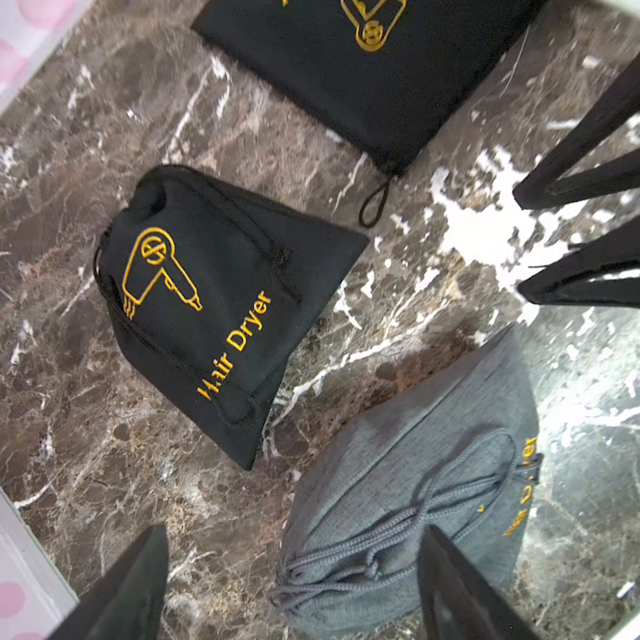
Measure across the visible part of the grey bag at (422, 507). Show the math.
Physical size ≈ 19.6 cm
Edges: (271, 598), (536, 440)
Apparent size = √((536 − 271)² + (598 − 440)²) = 309 px
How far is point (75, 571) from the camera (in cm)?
35.1
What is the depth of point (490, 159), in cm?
31.4
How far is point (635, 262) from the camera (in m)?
0.122
